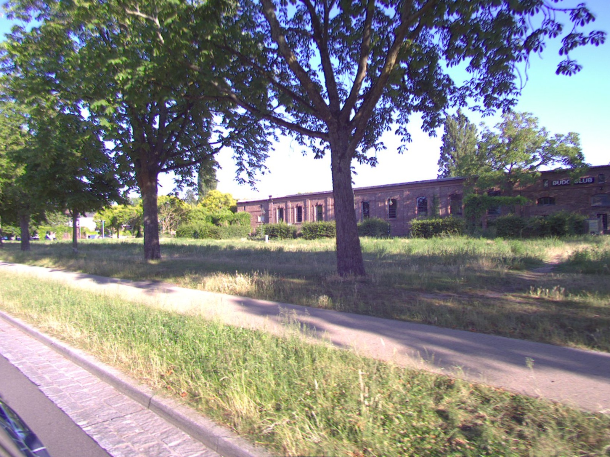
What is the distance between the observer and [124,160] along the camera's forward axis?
14.3m

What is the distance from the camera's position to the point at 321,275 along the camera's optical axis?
936 cm

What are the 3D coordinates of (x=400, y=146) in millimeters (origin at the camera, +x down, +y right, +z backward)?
(-2323, 2761, -11023)

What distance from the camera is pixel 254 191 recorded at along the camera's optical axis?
59.0 ft

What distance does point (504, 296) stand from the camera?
682cm

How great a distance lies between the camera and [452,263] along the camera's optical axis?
1201cm

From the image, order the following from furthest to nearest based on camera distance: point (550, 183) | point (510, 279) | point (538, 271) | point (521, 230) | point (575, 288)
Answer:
point (550, 183), point (521, 230), point (538, 271), point (510, 279), point (575, 288)

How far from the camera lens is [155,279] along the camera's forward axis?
12025 millimetres

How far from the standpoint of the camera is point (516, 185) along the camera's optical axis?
1589 inches

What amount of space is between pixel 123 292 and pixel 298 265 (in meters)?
5.98

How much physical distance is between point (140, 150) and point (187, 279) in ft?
21.3

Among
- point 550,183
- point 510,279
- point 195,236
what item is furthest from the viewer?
point 195,236

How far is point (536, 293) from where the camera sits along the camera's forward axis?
6840mm

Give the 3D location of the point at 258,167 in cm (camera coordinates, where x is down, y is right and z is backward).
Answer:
(-273, -215, -1752)

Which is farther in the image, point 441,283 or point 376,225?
point 376,225

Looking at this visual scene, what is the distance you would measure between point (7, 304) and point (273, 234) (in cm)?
3677

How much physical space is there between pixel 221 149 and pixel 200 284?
7.55 m

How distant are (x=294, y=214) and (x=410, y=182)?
20811 mm

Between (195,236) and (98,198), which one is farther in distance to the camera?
(195,236)

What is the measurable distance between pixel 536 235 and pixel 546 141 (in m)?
15.4

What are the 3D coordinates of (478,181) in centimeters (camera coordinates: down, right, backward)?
(-514, 1970, -4299)

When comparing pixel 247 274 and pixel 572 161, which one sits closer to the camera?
pixel 247 274

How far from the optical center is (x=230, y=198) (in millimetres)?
74034
